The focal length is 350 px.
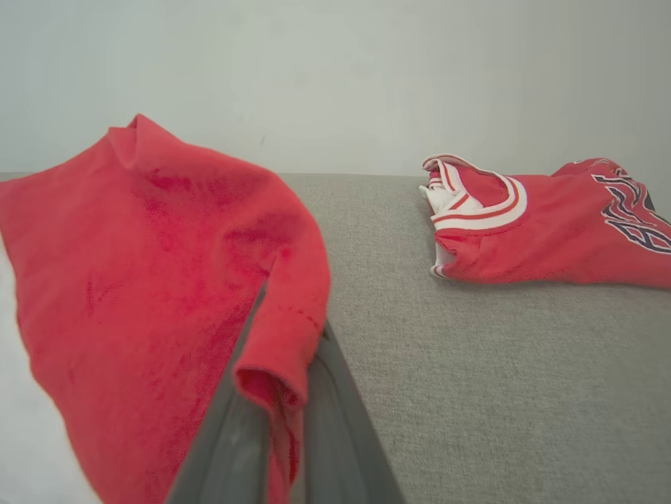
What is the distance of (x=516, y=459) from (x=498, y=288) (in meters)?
0.118

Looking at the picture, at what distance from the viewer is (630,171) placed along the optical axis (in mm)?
575

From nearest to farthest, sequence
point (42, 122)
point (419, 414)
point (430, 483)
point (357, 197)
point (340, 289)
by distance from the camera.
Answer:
point (430, 483), point (419, 414), point (340, 289), point (357, 197), point (42, 122)

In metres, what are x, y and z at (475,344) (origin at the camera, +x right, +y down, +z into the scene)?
(0.081, 0.053, 0.201)

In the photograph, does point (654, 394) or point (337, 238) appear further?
point (337, 238)

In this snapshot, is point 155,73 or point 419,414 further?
point 155,73

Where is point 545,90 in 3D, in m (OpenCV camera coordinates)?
(0.301, -0.232, 0.524)

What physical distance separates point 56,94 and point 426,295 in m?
0.695

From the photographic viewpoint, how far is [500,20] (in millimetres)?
485

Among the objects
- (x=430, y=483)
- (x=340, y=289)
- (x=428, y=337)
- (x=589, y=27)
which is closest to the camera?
(x=430, y=483)

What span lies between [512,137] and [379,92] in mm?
218

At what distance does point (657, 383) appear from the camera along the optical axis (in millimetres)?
188

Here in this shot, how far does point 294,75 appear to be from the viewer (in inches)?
20.64

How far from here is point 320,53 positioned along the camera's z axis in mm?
510

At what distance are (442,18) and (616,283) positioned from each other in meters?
0.413

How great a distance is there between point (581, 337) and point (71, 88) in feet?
2.482

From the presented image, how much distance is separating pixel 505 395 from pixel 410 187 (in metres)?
0.263

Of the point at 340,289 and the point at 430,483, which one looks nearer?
the point at 430,483

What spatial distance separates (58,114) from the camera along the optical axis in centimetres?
55.9

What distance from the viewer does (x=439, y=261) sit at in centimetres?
24.8

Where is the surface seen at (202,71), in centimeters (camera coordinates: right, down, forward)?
(-20.8, -28.3, 52.4)

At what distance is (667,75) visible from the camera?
50.5 cm

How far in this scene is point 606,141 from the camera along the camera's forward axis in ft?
1.813
